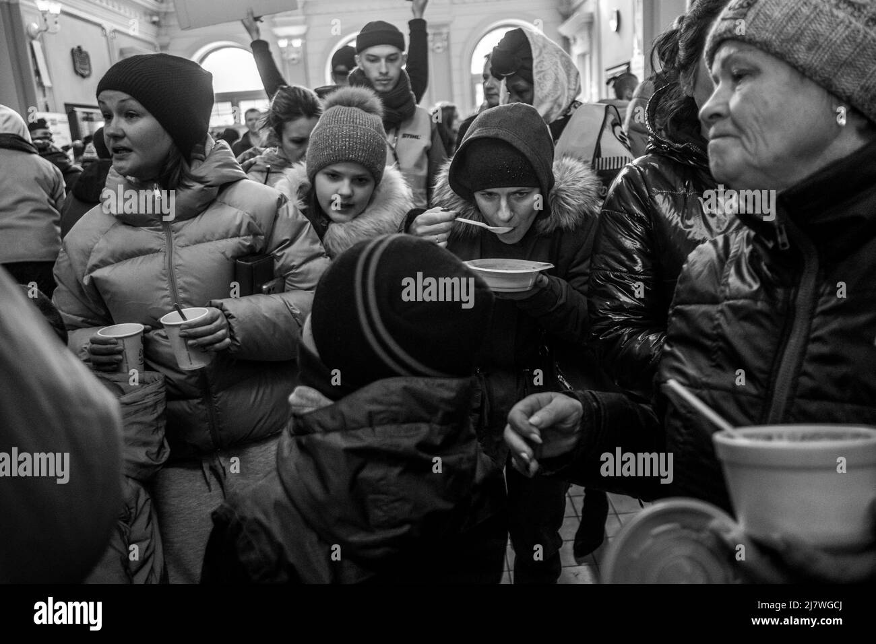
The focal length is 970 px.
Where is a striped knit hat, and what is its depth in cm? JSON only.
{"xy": [399, 312], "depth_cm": 126.1}
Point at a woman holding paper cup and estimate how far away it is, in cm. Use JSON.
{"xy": [195, 273], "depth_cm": 177.0}
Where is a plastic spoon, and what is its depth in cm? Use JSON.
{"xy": [701, 407], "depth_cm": 101.0}
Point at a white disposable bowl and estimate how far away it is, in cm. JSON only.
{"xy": [508, 273], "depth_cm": 169.1}
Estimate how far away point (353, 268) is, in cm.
127.3
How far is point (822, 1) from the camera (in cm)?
116.1
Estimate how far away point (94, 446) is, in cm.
100.4
